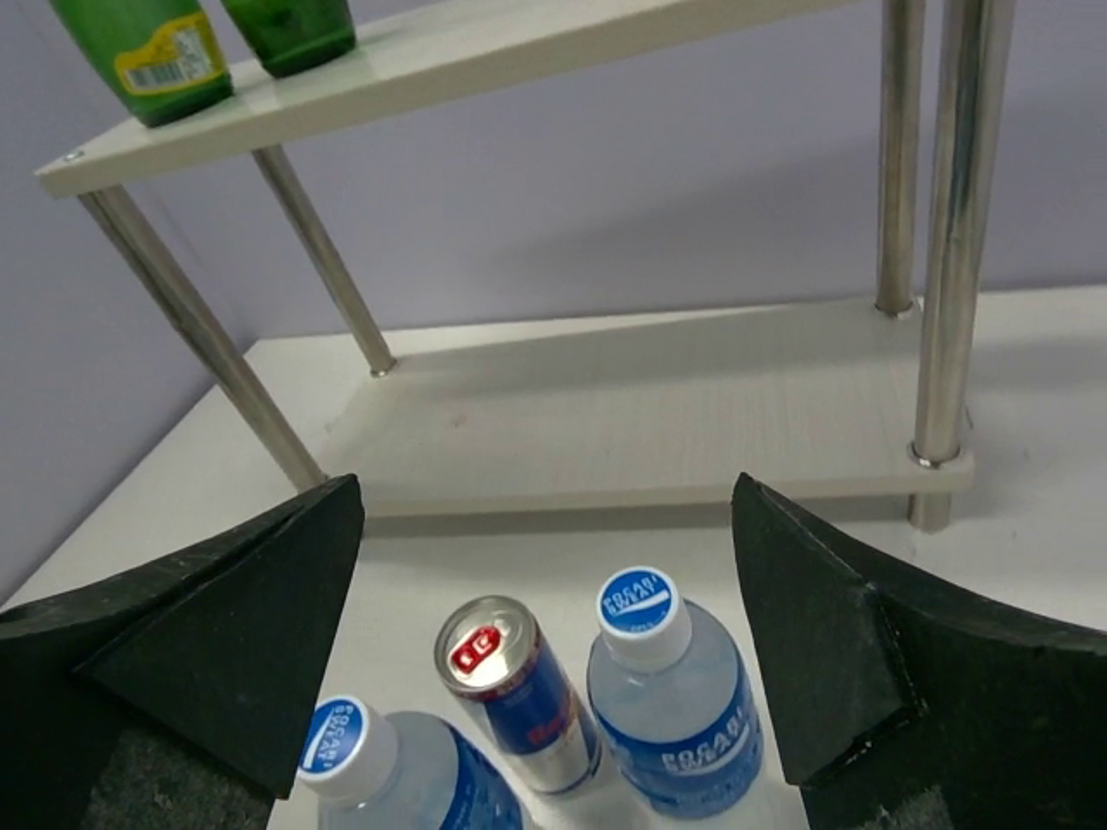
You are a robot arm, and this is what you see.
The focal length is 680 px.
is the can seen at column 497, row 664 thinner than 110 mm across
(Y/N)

Y

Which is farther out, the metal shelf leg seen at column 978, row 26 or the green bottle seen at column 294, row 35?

The farther one is the green bottle.

